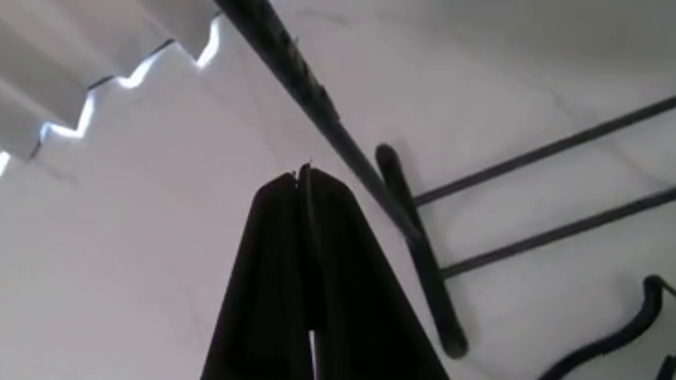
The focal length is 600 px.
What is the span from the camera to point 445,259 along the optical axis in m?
1.093

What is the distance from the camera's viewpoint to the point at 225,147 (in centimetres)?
133.8

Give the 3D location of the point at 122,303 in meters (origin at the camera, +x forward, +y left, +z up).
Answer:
(1.276, 0.480, -0.256)

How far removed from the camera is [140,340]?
1228mm

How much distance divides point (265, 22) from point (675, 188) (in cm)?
78.2

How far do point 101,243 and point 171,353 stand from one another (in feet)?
1.113

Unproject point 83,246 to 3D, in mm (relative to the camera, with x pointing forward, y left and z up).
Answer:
(1361, 608, -138)

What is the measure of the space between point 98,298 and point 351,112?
0.703m

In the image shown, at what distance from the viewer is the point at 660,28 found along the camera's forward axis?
1.142 meters

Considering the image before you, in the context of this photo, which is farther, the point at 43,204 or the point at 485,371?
the point at 43,204

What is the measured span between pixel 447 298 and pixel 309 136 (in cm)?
44.7

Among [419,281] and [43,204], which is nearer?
[419,281]

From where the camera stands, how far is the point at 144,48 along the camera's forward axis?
1468mm

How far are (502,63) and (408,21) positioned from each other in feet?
0.729

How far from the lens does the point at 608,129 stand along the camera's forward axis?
109.4 cm

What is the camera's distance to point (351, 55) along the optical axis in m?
1.317

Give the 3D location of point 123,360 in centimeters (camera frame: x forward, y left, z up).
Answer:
(122.4, 45.8, -37.0)

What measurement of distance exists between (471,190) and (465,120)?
145mm

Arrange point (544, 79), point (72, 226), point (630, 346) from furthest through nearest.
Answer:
point (72, 226), point (544, 79), point (630, 346)

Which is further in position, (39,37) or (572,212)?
(39,37)

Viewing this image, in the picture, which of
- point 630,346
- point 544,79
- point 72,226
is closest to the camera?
point 630,346

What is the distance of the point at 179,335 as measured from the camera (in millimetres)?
1206

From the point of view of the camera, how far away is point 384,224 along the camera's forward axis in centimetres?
112.7
